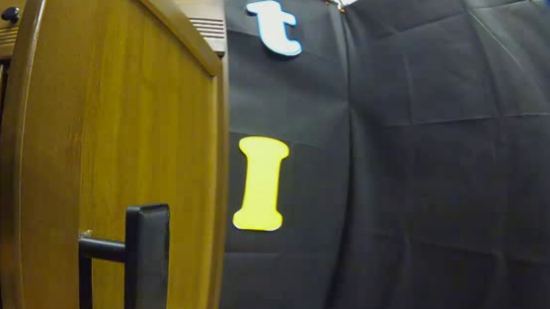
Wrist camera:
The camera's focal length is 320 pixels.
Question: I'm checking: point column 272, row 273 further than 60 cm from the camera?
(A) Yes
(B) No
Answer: A

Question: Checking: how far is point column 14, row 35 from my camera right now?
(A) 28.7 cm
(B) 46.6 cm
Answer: A

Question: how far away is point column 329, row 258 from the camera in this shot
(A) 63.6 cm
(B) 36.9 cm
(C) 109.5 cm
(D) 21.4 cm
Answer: C

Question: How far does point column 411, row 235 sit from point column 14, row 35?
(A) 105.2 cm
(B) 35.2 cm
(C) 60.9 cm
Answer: A

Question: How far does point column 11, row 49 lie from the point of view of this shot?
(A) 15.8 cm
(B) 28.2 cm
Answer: B

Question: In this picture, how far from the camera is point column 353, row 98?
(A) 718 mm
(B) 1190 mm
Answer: B

